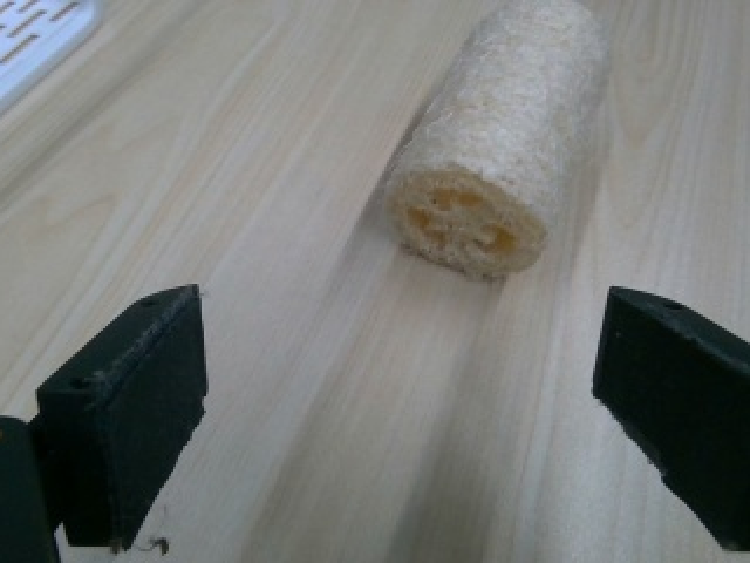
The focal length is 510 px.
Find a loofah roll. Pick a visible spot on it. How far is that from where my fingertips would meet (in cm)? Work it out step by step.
Where the fingertips would meet: at (399, 315), depth ≈ 11.4 cm
Loofah roll: at (479, 177), depth ≈ 12.3 cm
Forward = object depth − fingertip depth = 12.3 − 11.4 = 0.9 cm
Right of the fingertips ≈ 2.0 cm
Down from the fingertips ≈ -3.3 cm
Straight-line distance = √(forward² + right² + down²) = √(0.9² + 2.0² + (-3.3)²) = 4.0 cm
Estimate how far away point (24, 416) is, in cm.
13.8
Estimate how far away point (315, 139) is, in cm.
19.2
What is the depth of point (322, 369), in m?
0.147
